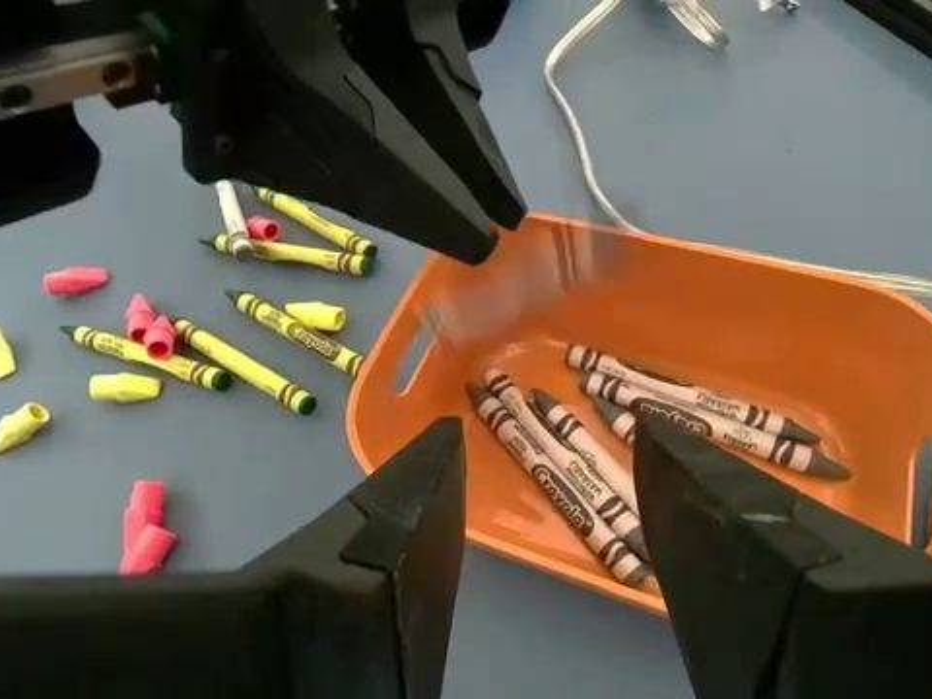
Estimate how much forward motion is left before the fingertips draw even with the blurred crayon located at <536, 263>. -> Around 4.9 inches.
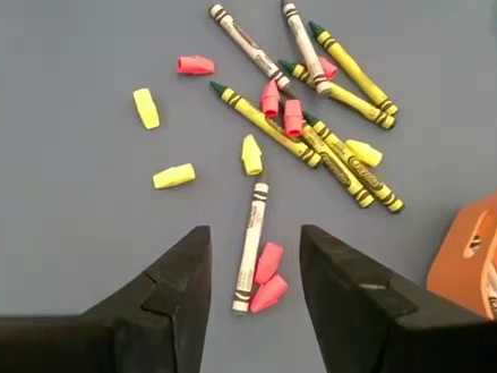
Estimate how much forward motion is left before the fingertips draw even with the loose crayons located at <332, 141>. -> Around 5.7 inches.
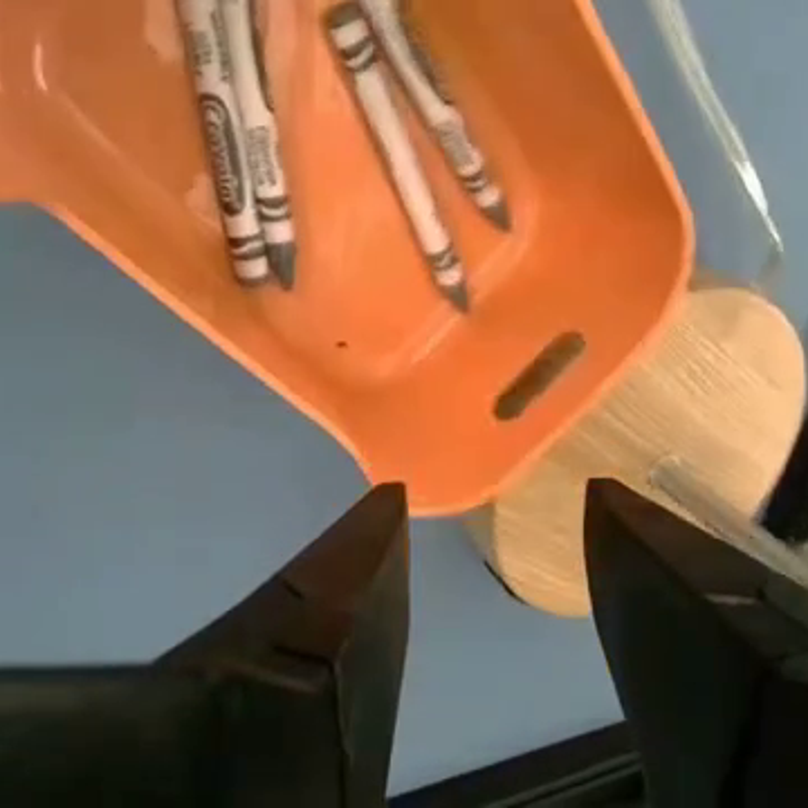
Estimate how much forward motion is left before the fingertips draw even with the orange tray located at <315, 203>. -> Around 4.2 inches.
